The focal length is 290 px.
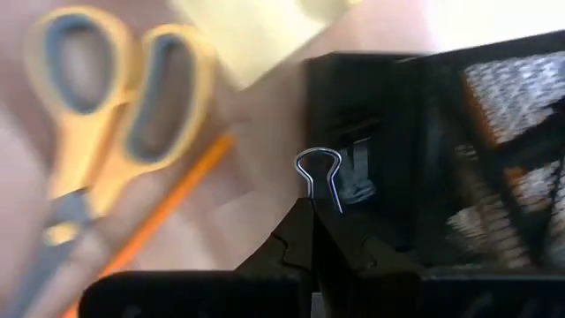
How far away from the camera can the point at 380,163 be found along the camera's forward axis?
15.7cm

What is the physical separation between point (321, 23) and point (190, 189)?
4.36 inches

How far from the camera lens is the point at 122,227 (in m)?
0.150

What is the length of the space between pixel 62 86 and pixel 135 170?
49 millimetres

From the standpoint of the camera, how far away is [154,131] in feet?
0.467

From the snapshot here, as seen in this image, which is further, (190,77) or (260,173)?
(260,173)

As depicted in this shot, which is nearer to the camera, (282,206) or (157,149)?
(157,149)

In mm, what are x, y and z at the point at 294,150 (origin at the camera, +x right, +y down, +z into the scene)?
(4, -6, 162)

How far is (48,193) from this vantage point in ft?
0.453

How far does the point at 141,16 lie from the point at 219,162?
3.05 inches

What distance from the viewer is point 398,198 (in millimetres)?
155

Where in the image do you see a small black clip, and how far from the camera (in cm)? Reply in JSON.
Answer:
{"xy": [320, 173], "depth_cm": 16.5}

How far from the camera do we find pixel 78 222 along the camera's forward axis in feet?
0.473

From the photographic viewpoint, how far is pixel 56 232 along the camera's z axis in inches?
5.62

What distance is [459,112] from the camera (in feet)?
0.459

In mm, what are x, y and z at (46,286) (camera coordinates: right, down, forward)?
(-125, 65, 147)

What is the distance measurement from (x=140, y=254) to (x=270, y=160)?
0.087 m
